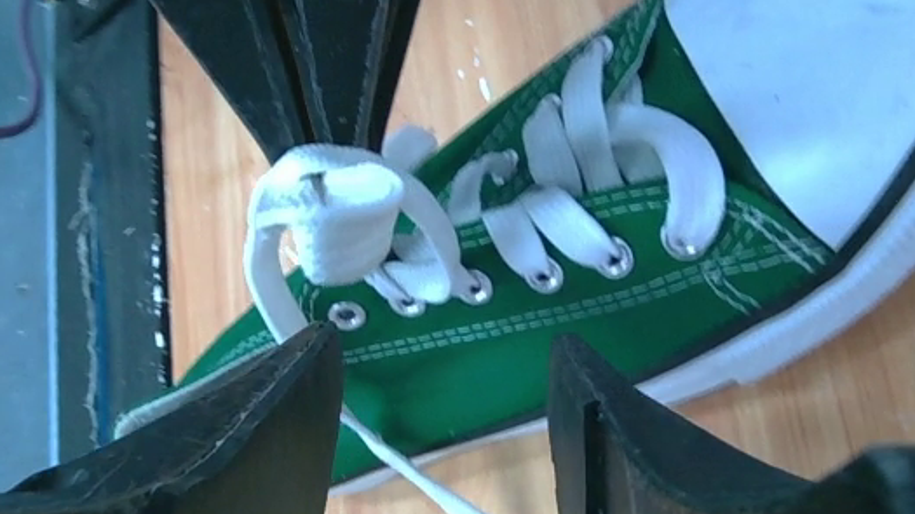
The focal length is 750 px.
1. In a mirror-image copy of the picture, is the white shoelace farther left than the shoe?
no
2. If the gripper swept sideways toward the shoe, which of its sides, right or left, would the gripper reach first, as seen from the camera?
left
